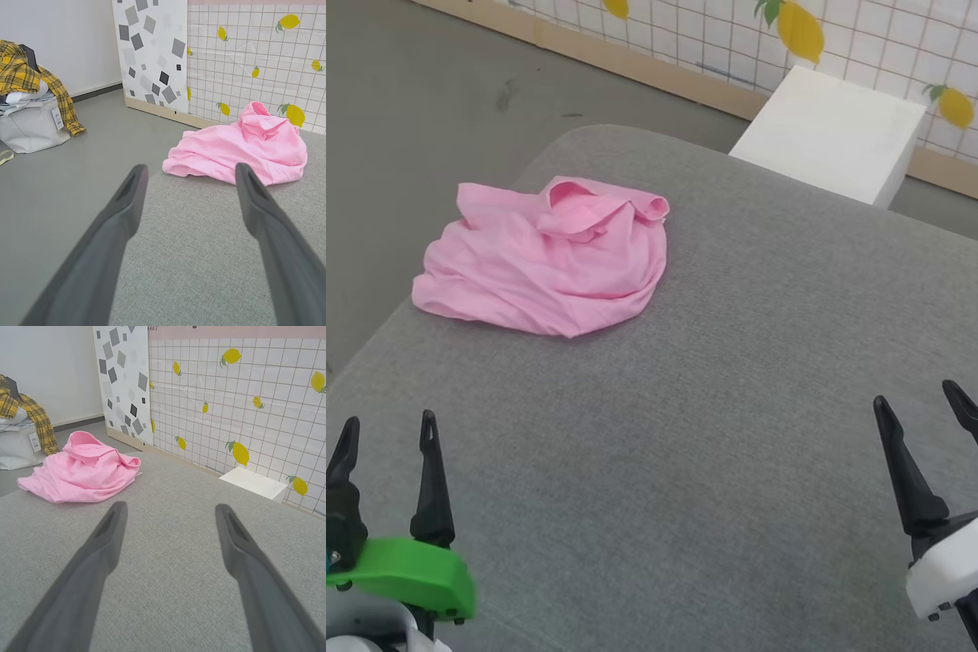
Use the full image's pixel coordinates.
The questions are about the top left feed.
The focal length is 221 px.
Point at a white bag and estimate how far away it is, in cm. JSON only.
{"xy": [29, 131], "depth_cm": 105.6}
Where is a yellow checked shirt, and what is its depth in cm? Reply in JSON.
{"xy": [2, 68], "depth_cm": 90.9}
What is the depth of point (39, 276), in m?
0.608
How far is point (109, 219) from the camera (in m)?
0.077
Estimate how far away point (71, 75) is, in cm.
162.0
